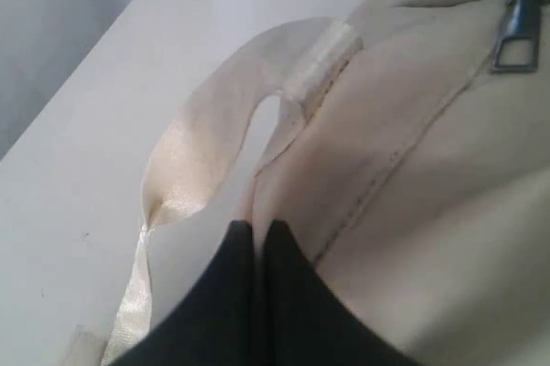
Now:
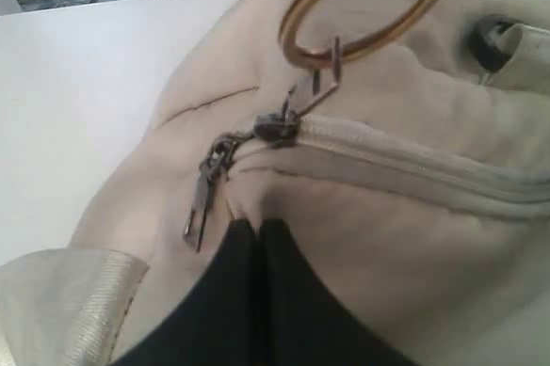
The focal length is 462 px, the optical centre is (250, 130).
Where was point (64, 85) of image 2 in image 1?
[231, 16]
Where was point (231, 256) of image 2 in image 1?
on the gripper
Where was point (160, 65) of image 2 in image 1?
[319, 9]
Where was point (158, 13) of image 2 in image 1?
out of view
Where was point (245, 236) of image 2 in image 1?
on the gripper
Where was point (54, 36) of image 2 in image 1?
out of view
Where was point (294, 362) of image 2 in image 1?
on the gripper
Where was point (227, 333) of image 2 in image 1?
on the gripper
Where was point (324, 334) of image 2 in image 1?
on the gripper
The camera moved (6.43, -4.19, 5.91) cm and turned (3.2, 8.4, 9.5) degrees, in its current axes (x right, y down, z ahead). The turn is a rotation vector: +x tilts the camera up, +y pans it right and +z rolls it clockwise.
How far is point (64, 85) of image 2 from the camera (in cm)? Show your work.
In image 1: (231, 16)
Lens distortion: small
Corrected for the turn = (231, 16) rotated by (-3.2, -8.4, -9.5) degrees = (146, 51)
Parallax in x = 146 - 64 = 82 px
Pixels from centre = 146 - 250 = -104 px
Depth = (focal length · move right - pixels from centre · move ahead) / parallax = (462 · 6.43 - (-104) · 5.91) / 82 = (2970.66 - (-614.64)) / 82 = 3585.3 / 82 = 43.7 cm
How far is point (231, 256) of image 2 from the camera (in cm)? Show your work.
In image 1: it moves with the camera, so can't triangulate
Estimated depth ≈ 9.5 cm
